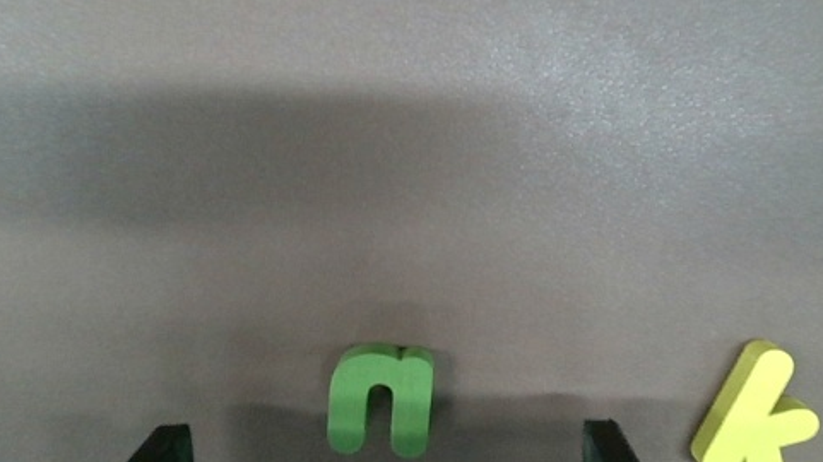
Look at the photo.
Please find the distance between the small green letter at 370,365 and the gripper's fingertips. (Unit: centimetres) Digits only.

2.5

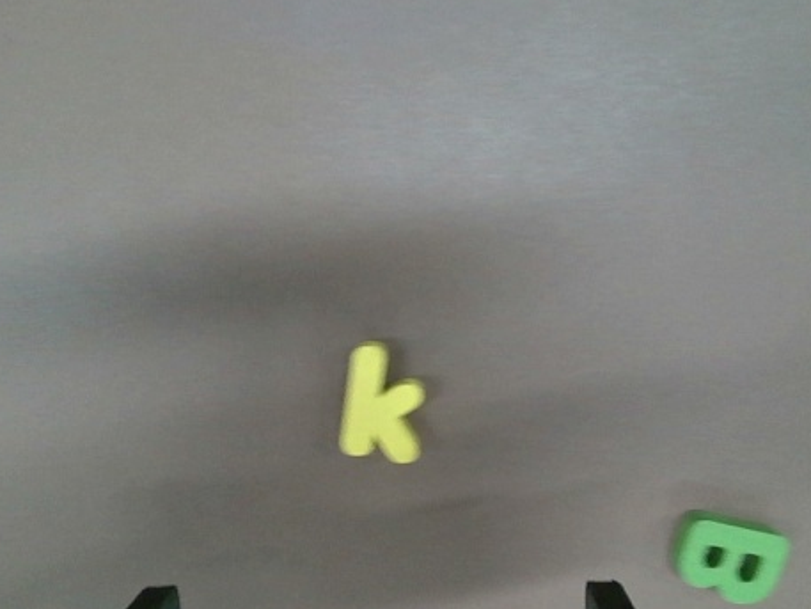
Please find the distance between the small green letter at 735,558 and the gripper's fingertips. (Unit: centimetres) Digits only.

11.3

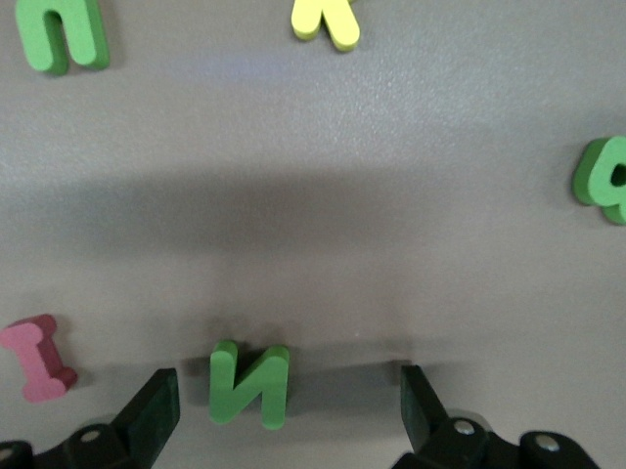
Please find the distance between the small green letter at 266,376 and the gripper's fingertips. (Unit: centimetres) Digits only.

2.5

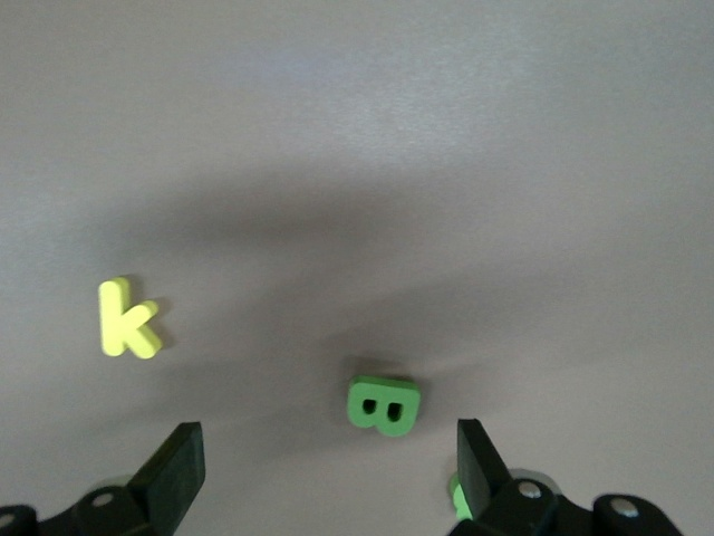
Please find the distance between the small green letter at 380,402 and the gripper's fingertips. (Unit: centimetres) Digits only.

3.4

